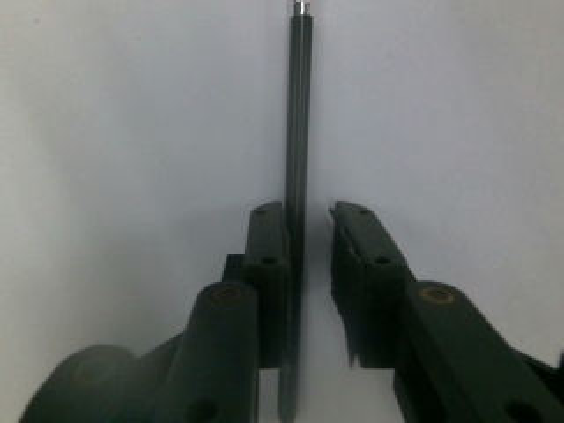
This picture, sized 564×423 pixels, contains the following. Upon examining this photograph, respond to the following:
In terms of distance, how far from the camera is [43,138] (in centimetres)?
10.7

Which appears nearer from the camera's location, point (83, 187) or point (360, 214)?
point (360, 214)

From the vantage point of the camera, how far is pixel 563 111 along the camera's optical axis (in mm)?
105

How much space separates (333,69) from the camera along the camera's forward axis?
0.341 ft

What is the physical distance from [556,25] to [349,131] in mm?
60

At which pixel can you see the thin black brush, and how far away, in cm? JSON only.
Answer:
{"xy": [295, 177], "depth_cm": 10.5}

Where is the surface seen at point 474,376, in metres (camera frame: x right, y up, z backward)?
(0.025, -0.021, -0.050)

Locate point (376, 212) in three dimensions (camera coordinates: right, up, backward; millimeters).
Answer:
(27, 0, -109)

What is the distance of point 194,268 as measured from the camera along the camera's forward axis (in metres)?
0.111

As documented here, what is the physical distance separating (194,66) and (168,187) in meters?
0.034

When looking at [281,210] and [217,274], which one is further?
[217,274]

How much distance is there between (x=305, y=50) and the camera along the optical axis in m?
0.101

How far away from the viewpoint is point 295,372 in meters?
0.114

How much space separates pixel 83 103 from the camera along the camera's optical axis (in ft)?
0.346

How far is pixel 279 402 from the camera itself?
0.367 feet

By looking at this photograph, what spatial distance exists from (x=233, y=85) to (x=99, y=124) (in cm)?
3.9

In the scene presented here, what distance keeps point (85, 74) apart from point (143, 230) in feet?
0.151
